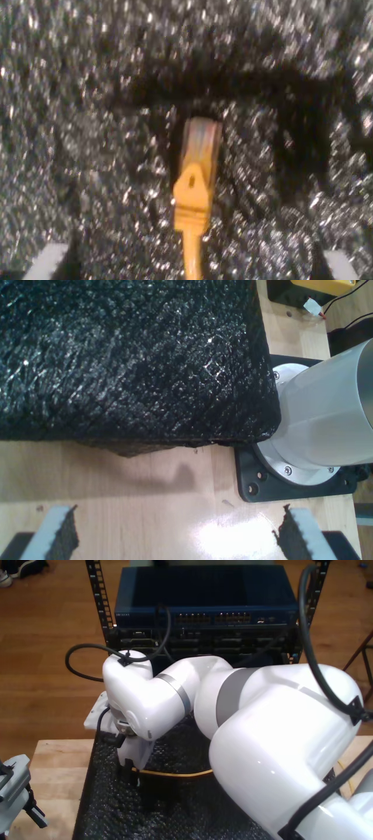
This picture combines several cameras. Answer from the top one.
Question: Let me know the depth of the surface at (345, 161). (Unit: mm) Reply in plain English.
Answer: Measured from the camera, the surface at (345, 161) is 145 mm away.

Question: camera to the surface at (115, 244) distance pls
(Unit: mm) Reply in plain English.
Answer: The distance from the camera to the surface at (115, 244) comes out to 160 mm.

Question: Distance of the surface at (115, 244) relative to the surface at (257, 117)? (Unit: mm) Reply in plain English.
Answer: A string stretched from the surface at (257, 117) to the surface at (115, 244) would measure 70 mm.

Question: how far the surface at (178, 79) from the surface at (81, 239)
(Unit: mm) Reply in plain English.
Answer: The distance from the surface at (178, 79) to the surface at (81, 239) is 70 mm.

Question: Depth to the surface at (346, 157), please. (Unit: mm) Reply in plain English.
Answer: The camera is separated from the surface at (346, 157) by 144 mm.

